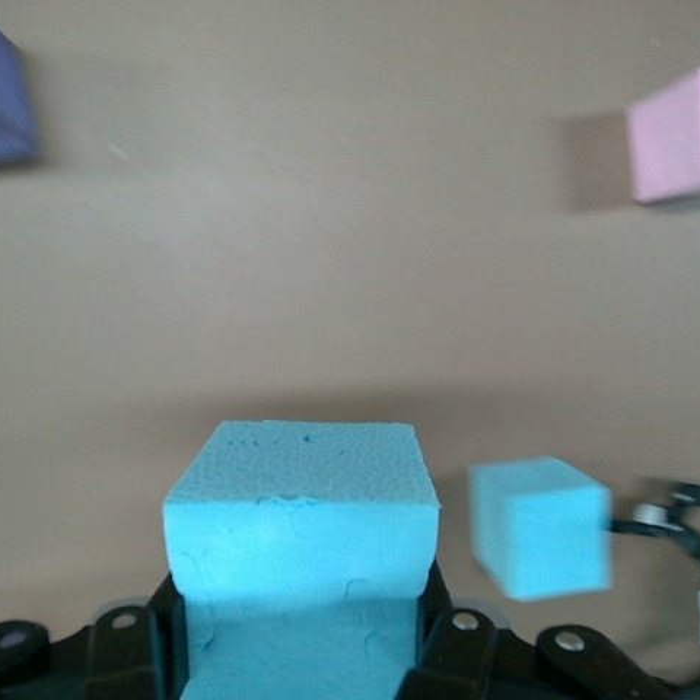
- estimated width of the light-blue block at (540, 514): 8.7 centimeters.
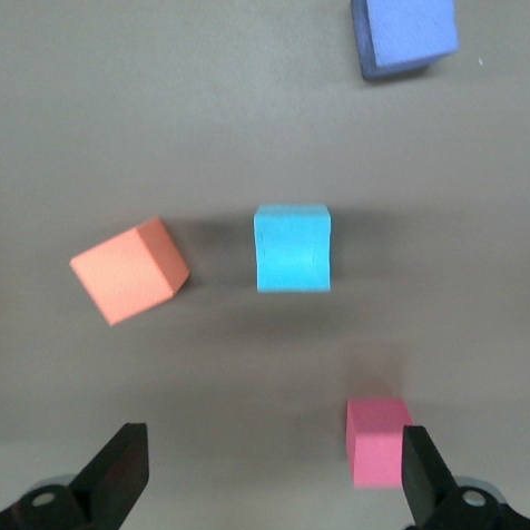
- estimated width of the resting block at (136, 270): 8.0 centimeters.
